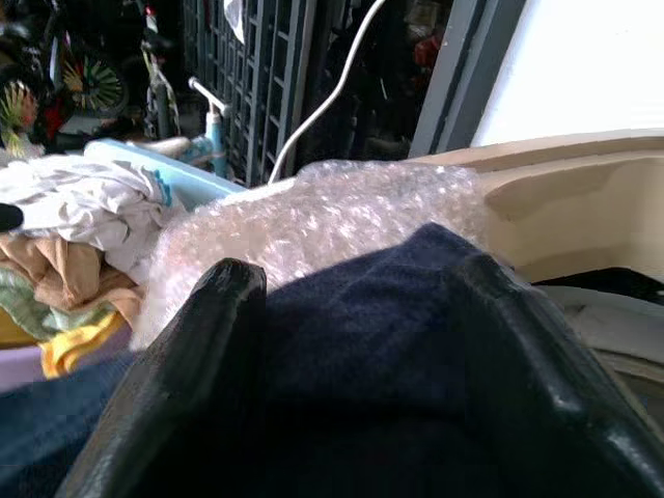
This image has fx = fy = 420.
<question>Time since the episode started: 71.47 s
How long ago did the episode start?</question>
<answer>71.47 seconds ago.</answer>
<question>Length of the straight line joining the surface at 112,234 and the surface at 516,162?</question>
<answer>0.402 m</answer>
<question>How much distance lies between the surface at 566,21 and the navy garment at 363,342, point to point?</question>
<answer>0.661 m</answer>
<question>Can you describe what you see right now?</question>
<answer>Dark gripper fingers are around a navy piece of fabric, with bubble wrap behind it, a pile of crumpled cloths on the left, a beige tub on the right, and a dark metal grille and bikes in the background.</answer>
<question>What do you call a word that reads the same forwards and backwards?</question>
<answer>A word like that is called a palindrome.</answer>
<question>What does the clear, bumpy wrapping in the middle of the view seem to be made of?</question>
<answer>It seems to be made of clear plastic, like bubble wrap.</answer>
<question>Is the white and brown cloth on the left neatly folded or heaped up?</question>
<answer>It is heaped up in a loose, crumpled pile.</answer>
